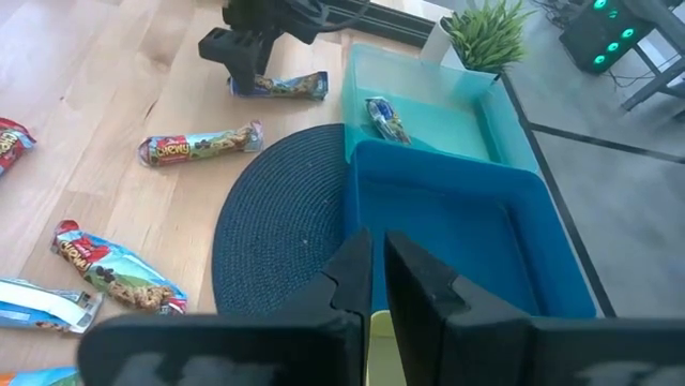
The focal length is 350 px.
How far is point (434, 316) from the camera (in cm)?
6.3
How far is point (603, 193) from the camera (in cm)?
226.4
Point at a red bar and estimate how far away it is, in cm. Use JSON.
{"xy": [203, 145], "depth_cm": 38.2}
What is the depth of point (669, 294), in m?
1.90
